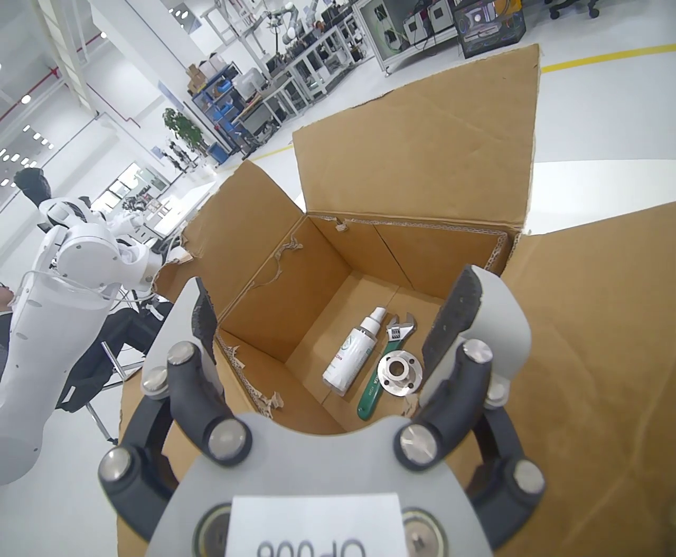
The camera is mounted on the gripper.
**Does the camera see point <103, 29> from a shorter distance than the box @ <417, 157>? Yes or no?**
No.

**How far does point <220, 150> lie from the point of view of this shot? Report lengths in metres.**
5.437 metres.

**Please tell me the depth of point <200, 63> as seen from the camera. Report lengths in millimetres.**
4772 millimetres.

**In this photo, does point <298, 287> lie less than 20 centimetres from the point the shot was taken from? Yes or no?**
No.

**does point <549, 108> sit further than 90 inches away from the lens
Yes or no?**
No.

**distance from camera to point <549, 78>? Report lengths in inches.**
54.7 inches.

